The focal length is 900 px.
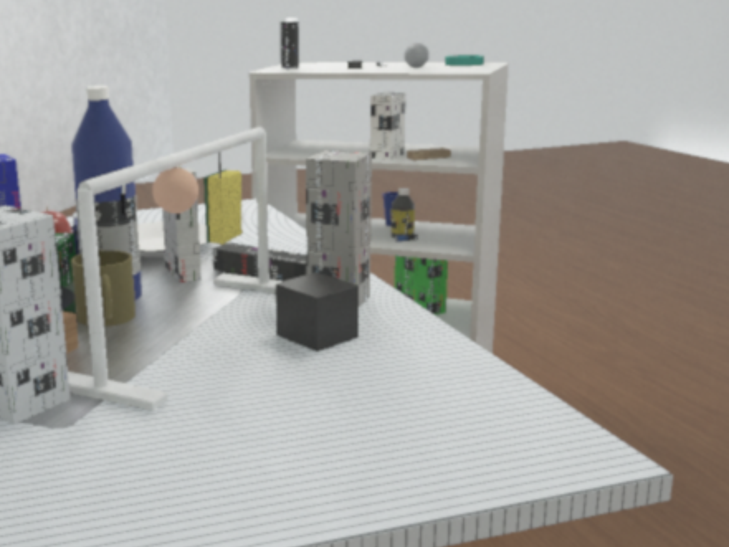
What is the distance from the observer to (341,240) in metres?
1.246

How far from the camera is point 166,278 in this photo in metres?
1.408

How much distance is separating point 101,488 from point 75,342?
1.165 feet

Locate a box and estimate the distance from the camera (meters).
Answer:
(9, 311), 0.885 meters

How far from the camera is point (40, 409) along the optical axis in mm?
942

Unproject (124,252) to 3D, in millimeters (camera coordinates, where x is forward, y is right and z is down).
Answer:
(1241, -337, -31)

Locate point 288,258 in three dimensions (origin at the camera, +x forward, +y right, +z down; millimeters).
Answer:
(1390, -117, -23)

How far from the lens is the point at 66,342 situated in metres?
1.102

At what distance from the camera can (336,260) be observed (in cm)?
125.7

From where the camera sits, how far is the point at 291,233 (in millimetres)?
1680

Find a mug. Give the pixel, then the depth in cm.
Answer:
(111, 288), 118.6 cm

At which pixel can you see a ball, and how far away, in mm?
(176, 190), 1067 mm

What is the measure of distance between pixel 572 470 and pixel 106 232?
2.345 feet

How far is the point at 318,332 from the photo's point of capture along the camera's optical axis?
1.122 metres

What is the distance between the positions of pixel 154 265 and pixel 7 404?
586 millimetres

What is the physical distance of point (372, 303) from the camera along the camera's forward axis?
1.311 meters
